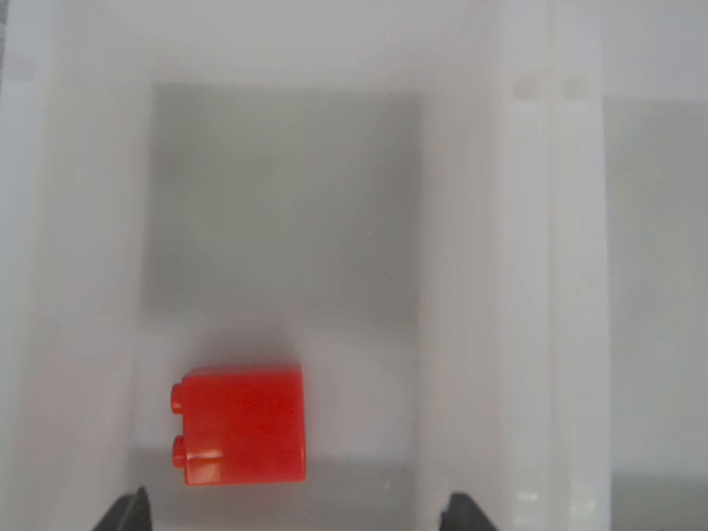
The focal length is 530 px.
width of the red lego in scene ... 4 cm
